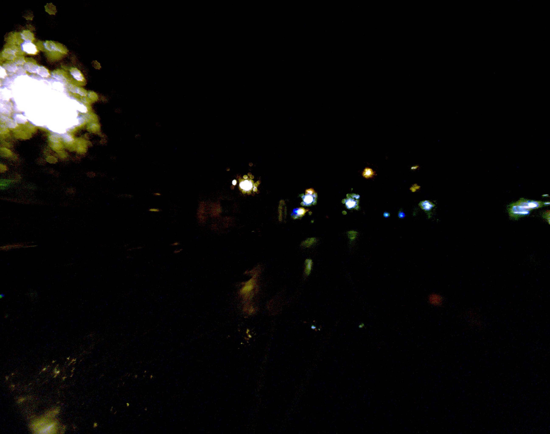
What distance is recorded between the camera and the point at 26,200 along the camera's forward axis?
5370 mm

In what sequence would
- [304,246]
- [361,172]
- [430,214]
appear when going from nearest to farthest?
[304,246]
[430,214]
[361,172]

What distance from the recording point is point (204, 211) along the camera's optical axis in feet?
42.3

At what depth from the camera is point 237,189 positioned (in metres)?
15.7

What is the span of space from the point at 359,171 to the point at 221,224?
135ft

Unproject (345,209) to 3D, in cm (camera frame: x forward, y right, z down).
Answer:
(5008, 1799, -264)

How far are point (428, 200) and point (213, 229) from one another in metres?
36.8

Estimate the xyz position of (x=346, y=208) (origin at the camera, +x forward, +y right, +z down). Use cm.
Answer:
(4966, 1819, -263)

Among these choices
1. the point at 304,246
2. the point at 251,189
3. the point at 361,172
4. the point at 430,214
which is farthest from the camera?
the point at 361,172

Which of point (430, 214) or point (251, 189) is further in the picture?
point (430, 214)

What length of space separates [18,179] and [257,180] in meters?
14.1

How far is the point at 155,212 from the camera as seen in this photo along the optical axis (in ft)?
31.7

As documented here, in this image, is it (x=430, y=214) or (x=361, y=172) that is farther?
(x=361, y=172)

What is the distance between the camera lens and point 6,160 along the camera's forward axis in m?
4.98

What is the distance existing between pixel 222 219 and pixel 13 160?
967 centimetres

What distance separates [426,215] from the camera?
3365 centimetres

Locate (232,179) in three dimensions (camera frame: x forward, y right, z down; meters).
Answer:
(15.25, -3.43, -3.12)

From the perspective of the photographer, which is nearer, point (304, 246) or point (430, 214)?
point (304, 246)

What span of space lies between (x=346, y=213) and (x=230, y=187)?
4089 cm

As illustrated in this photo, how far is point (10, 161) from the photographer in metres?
5.06

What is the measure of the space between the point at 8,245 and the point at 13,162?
2.16m

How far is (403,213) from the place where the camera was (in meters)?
36.3

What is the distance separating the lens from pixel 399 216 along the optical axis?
37.2 meters
